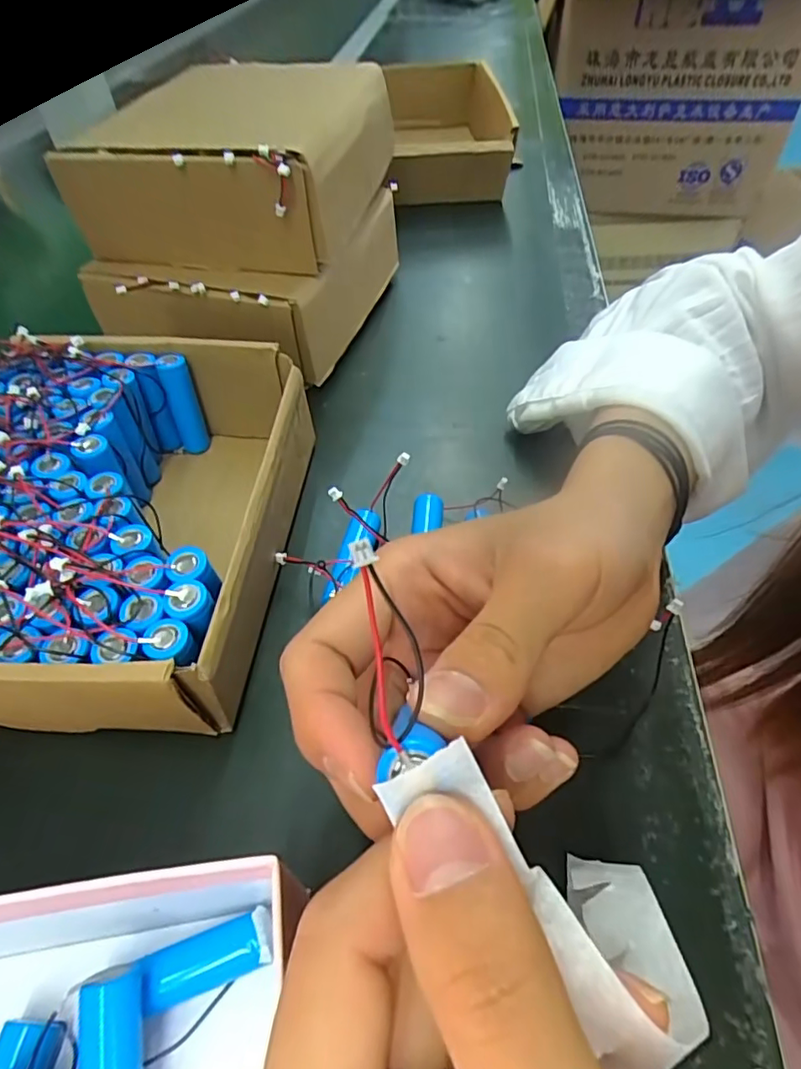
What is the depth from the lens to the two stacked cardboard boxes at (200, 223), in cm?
35.1
